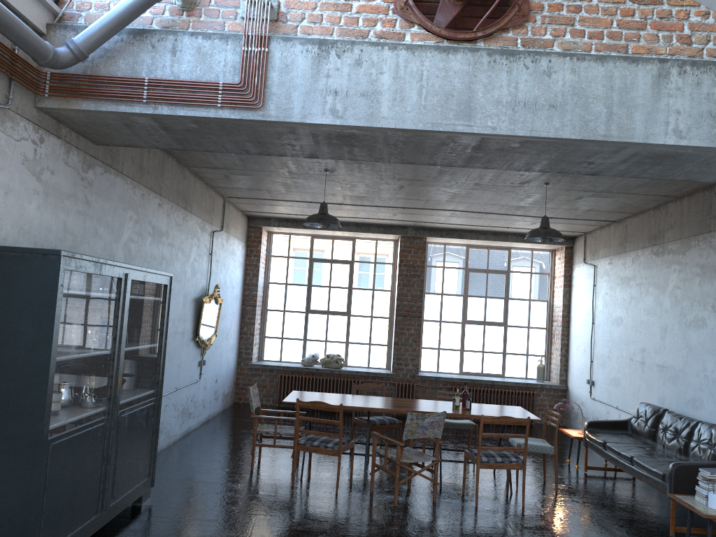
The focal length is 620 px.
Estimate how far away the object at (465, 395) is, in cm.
794.7
